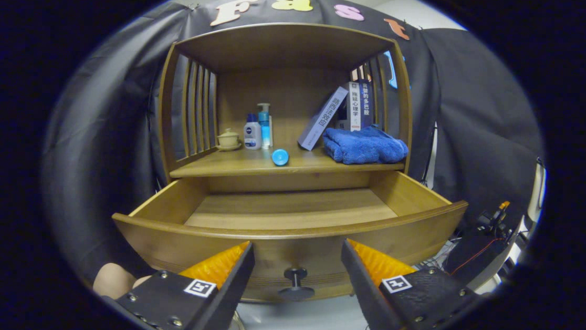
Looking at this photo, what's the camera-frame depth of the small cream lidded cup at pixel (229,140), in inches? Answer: 22.5 in
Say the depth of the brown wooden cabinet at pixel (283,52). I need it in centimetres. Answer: 45.5 cm
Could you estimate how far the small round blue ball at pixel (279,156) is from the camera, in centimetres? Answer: 33.0 cm
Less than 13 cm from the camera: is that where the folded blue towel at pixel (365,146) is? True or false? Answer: false
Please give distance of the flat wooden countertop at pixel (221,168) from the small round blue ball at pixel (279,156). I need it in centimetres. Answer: 12.7 cm
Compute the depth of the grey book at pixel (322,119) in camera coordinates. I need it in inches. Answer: 19.8 in
